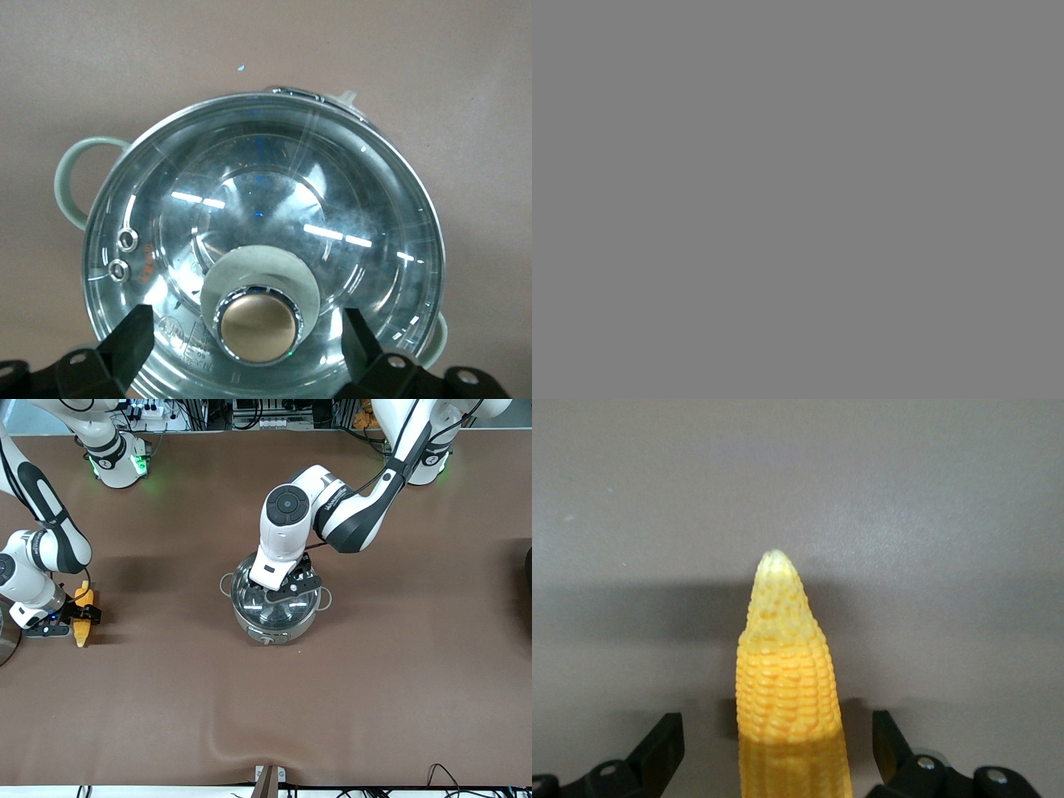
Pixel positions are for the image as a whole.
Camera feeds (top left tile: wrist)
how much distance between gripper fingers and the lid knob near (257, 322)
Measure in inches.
0.5 in.
